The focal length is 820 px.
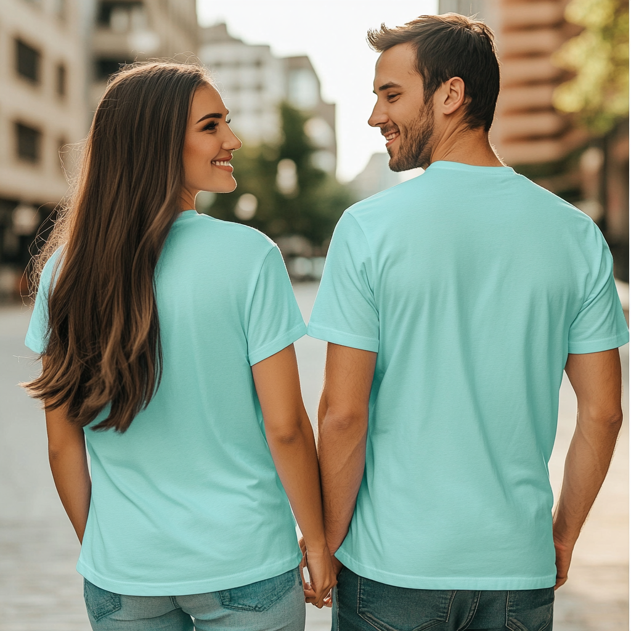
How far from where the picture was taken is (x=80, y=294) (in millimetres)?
1912

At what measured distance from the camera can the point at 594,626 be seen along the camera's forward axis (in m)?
3.93

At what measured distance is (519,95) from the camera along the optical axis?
6512 centimetres

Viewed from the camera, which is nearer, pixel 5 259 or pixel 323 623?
pixel 323 623

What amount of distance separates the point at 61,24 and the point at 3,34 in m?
6.54

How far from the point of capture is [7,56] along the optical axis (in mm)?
30688

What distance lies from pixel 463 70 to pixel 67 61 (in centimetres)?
3851

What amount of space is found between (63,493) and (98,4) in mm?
46741

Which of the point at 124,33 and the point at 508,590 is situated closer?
the point at 508,590

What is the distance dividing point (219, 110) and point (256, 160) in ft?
170

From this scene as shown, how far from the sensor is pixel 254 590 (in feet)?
6.28

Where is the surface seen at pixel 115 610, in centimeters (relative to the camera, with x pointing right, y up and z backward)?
(-48, -71, -195)

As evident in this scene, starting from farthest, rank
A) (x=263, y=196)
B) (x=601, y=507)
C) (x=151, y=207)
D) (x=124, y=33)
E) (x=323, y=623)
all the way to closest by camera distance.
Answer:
(x=263, y=196) > (x=124, y=33) > (x=601, y=507) > (x=323, y=623) > (x=151, y=207)

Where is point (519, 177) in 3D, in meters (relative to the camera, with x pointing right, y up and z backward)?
(0.50, 0.34, -2.00)

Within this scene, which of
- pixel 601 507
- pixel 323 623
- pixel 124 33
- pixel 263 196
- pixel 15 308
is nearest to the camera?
pixel 323 623

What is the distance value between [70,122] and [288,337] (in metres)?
38.1

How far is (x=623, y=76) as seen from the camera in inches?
642

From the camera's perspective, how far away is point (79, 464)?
2143 mm

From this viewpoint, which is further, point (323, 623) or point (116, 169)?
point (323, 623)

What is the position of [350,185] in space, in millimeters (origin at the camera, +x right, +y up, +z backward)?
(3121, 11427, -71812)

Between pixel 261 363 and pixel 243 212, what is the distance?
52454mm

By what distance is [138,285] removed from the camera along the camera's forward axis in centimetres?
186

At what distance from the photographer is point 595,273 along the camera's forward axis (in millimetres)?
2006
